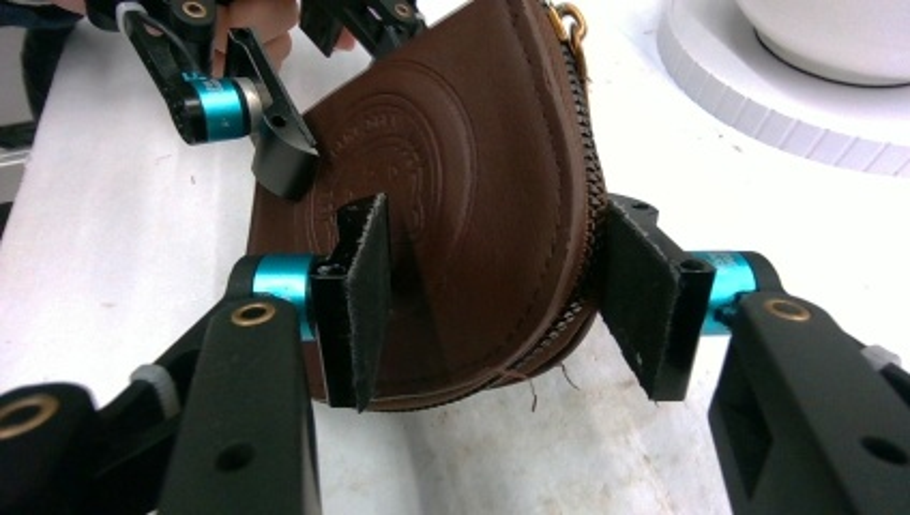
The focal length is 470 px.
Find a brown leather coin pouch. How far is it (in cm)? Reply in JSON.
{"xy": [453, 131], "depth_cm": 10.0}
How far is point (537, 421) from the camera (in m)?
0.132
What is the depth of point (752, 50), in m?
0.211
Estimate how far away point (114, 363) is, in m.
0.151
